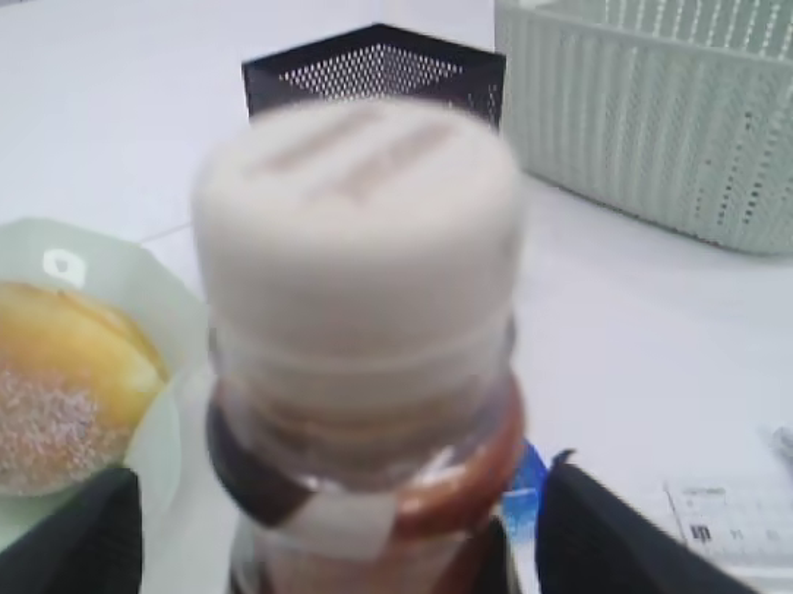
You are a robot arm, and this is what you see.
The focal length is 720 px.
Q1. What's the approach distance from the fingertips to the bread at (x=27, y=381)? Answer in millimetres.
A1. 87 millimetres

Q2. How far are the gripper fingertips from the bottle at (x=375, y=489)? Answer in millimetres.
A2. 50 millimetres

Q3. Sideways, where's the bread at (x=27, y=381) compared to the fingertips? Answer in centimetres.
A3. Left 8.8 centimetres

